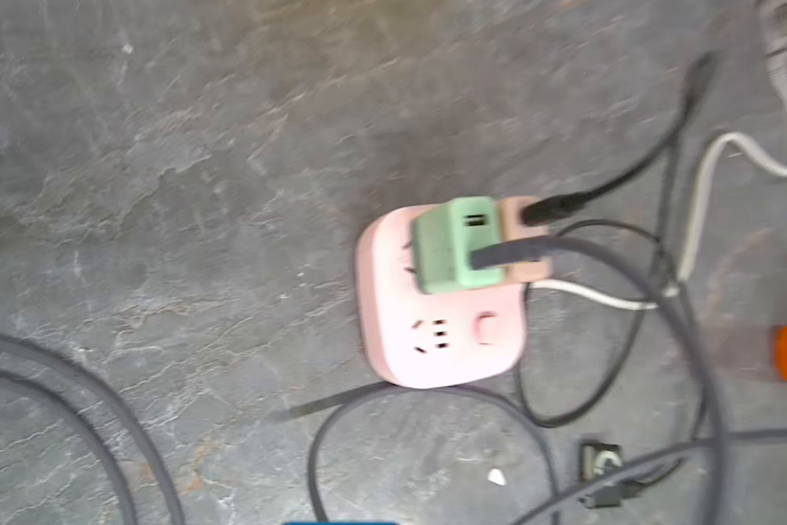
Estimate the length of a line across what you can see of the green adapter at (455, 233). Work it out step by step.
Actual span ≈ 4.1 cm
Endpoints: (452, 200), (462, 289)
Apparent span = sqrt((462 - 452)^2 + (289 - 200)^2) = 90 px
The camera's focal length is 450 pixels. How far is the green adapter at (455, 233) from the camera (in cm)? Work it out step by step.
Distance from the camera = focal length * actual span / apparent span = 450 * 4.1 / 90 = 20.5 cm
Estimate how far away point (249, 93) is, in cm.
25.7
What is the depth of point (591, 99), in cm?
35.6
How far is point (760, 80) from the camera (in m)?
0.442
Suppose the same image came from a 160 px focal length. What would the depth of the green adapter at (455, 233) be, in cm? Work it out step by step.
Distance from the camera = focal length * actual span / apparent span = 160 * 4.1 / 90 = 7.3 cm
